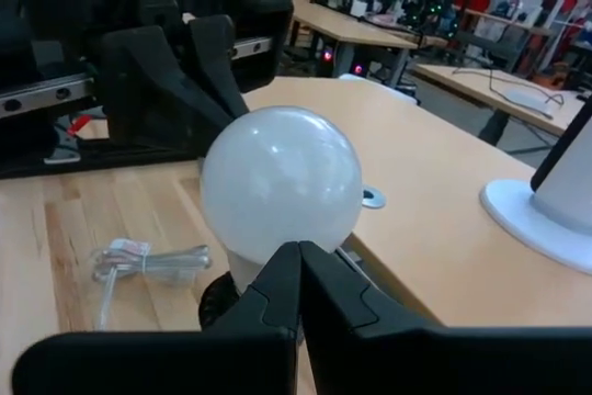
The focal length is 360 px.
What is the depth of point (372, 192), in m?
0.669
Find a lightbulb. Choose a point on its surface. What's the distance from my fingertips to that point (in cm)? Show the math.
Where the fingertips would meet: at (307, 257), depth: about 10.9 cm
Lightbulb: at (282, 191), depth: about 13.0 cm
Forward = object depth - fingertip depth = 13.0 - 10.9 = 2.1 cm
Right of the fingertips: about -0.7 cm
Down from the fingertips: about -2.0 cm
Straight-line distance = sqrt(forward^2 + right^2 + down^2) = sqrt(2.1^2 + (-0.7)^2 + (-2.0)^2) = 3.0 cm
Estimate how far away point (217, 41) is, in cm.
17.3
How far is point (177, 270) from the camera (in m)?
0.418
